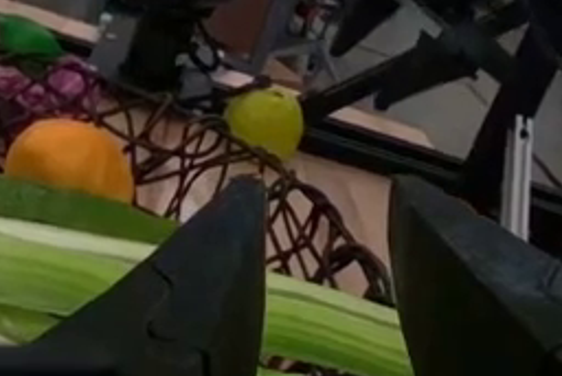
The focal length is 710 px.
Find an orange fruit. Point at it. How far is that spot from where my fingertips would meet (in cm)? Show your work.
Where the fingertips would meet: pixel (338, 214), depth: about 11.0 cm
Orange fruit: pixel (64, 152), depth: about 34.4 cm
Ahead = object depth - fingertip depth = 34.4 - 11.0 = 23.4 cm
Right of the fingertips: about -11.1 cm
Down from the fingertips: about 1.1 cm
Straight-line distance = sqrt(ahead^2 + right^2 + down^2) = sqrt(23.4^2 + (-11.1)^2 + 1.1^2) = 25.9 cm
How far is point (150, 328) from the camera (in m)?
0.061
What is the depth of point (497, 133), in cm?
75.0
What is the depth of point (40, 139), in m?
0.346
